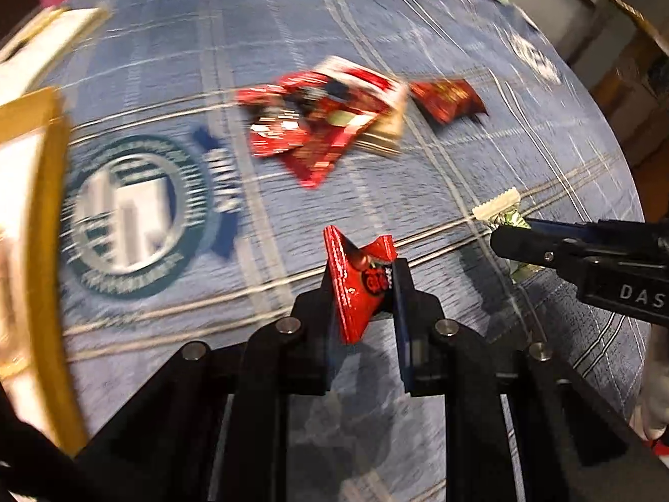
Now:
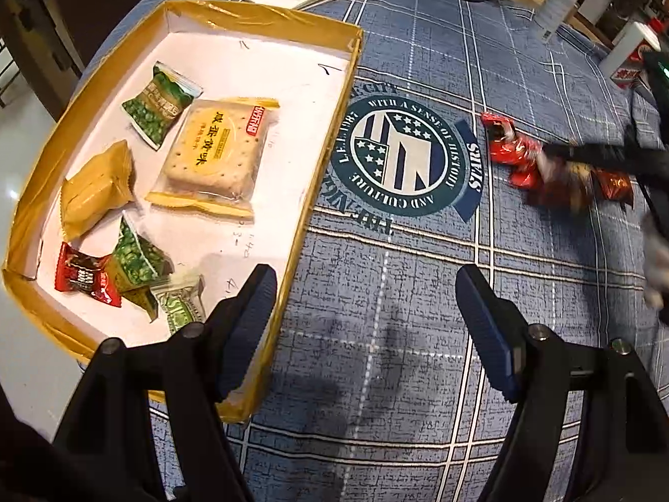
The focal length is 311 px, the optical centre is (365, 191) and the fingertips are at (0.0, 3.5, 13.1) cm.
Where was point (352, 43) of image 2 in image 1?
[46, 111]
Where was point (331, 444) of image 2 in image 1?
out of view
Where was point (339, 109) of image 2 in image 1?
[35, 202]
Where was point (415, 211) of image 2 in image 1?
[165, 281]
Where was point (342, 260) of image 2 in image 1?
[111, 382]
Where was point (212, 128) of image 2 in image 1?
out of view
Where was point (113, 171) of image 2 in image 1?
out of view
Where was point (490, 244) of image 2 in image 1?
[274, 278]
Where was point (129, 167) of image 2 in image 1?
out of view
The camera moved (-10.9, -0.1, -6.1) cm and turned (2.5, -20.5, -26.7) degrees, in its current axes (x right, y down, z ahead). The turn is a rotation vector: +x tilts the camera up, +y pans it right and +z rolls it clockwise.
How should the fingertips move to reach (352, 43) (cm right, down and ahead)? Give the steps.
Match in image 1: (46, 111)
Lens distortion: too large to triangulate
Depth by eye ≈ 26.9 cm
Right of the camera ≈ -1.2 cm
Down from the camera ≈ -14.0 cm
From the fingertips = (right, down, depth) - fingertips = (-1.2, -14.0, 26.9) - (0.0, 3.5, 13.1) = (-1.2, -17.5, 13.8) cm
If I closed now, would that point be between the fingertips? no
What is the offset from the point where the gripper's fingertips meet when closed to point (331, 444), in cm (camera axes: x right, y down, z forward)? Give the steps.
Match in image 1: out of view, so can't triangulate
Depth by eye ≈ 14.7 cm
Right of the camera ≈ -2.1 cm
Down from the camera ≈ 16.0 cm
From the fingertips = (right, down, depth) - fingertips = (-2.1, 16.0, 14.7) - (0.0, 3.5, 13.1) = (-2.1, 12.5, 1.6) cm
If I closed now, would that point be between the fingertips? no
